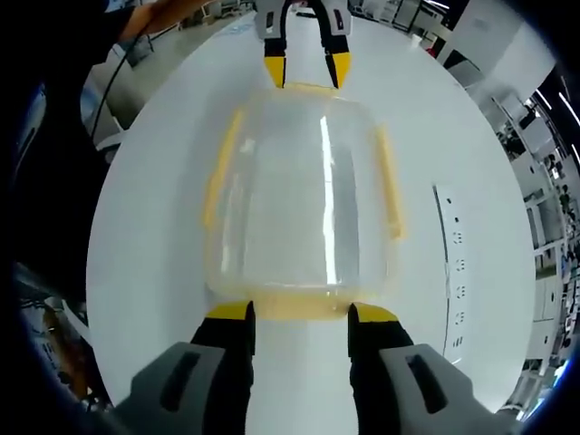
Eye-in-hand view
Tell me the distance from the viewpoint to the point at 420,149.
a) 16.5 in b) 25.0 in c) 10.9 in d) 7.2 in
c)
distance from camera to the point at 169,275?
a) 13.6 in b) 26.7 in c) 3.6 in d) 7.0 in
d)
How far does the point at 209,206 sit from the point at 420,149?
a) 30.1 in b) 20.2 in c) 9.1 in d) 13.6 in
d)
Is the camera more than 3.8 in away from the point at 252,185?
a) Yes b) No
a)
